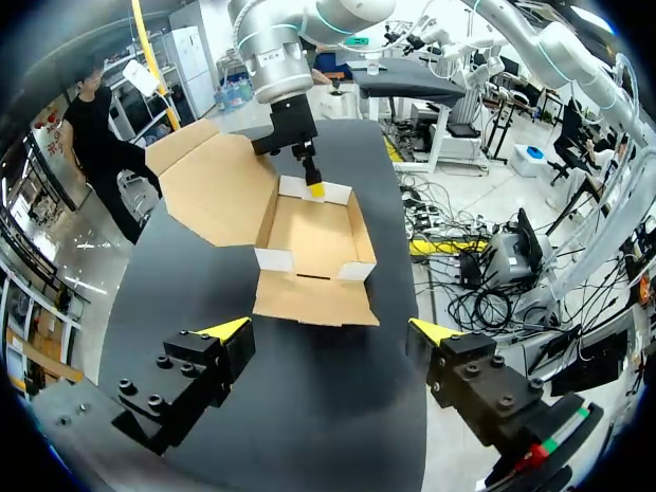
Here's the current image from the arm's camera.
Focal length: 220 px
Find the distance between the point at 303,208 and the camera. Give it in centimetres.
It's roughly 39.5 cm from the lens.
More than 38 cm between the camera and the point at 483,292?
Yes.
18 cm — is the point at 426,343 closer than that to the camera?
Yes.
In this picture, how far from the camera is the point at 186,122, in centimetres?
Maybe 289.7 cm.
In this picture, how far from the camera is the point at 243,198, in centimetres?
Somewhere near 27.1 cm.
Which one's nearer, the point at 168,140 or the point at 410,235?
The point at 168,140 is the nearer one.
Find the distance between the point at 168,140 and the point at 186,122. Give it in centimetres.
Somewhere around 407.9 cm.
what is distance between the point at 243,198 and the point at 483,292
Give it in centimetres.
About 114.1 cm.
